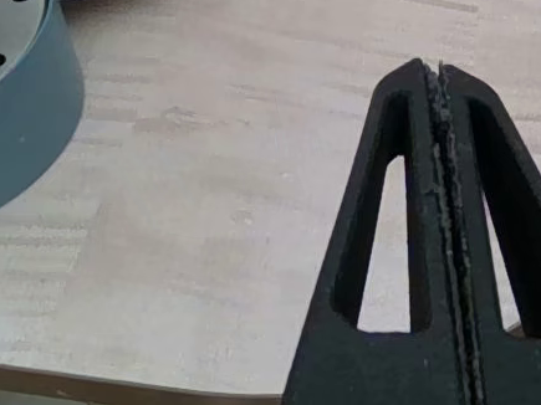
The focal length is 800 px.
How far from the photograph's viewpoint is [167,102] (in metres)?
0.32

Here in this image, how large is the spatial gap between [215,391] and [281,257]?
4.9 centimetres

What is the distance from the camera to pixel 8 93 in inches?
10.58

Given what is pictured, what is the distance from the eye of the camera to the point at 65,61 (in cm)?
29.7

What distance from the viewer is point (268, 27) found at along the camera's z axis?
0.34 m

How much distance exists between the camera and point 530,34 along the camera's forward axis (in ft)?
1.06

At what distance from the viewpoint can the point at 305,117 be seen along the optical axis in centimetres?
30.4

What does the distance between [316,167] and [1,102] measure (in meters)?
0.11

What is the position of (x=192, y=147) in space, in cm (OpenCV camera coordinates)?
(-2.8, -2.1, 30.0)

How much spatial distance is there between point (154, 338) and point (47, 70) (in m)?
0.10

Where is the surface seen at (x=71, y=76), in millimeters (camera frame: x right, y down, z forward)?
(-73, -47, 303)

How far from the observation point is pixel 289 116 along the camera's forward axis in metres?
0.31

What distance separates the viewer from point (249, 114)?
0.31 metres

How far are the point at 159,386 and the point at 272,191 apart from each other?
0.253 ft

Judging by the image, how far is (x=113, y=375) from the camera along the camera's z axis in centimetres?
24.8

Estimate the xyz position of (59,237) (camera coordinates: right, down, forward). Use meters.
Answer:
(-0.070, 0.011, 0.280)
